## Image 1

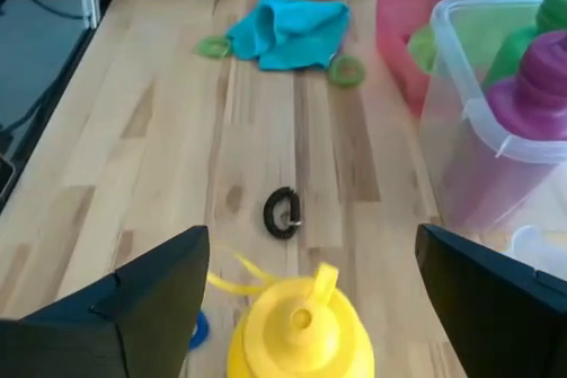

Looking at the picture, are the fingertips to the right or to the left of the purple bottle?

Left.

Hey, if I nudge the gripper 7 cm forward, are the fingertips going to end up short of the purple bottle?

Yep.

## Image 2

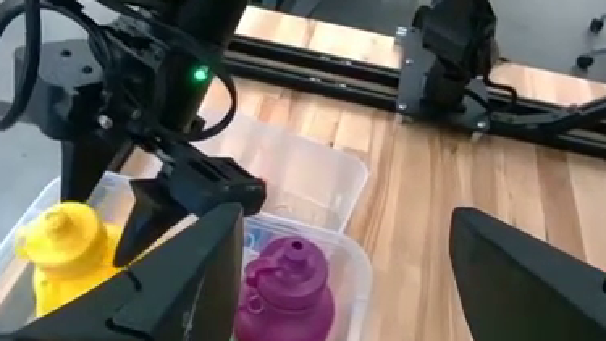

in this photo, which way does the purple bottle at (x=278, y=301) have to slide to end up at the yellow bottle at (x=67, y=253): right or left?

Left.

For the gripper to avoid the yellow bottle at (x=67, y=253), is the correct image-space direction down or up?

Up.

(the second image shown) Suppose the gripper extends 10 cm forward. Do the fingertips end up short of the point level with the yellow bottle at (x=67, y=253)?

Yep.

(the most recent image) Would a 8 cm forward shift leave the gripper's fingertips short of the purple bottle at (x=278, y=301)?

Yep.

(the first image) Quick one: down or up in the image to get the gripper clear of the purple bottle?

Down.

